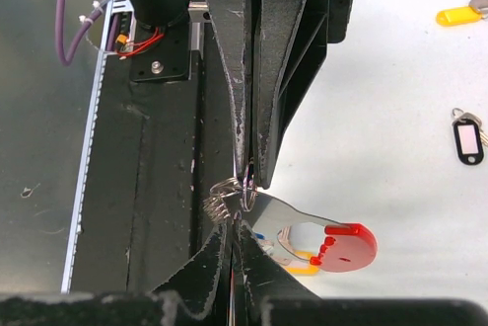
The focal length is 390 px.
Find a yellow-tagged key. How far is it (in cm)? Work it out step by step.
Pixel: (462, 15)
Edges: (436, 20), (477, 12)
Size in the image = √((477 - 436)² + (20 - 12)²) = 42 px
True size ≈ 4.3 cm
Depth = focal length × true size / size in the image = 390 × 4.3 / 42 = 39.9 cm
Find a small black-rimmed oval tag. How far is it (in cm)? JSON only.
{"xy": [464, 128], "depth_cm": 37.1}
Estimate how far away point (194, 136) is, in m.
0.408
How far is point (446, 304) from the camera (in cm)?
3.4
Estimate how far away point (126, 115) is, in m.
0.431
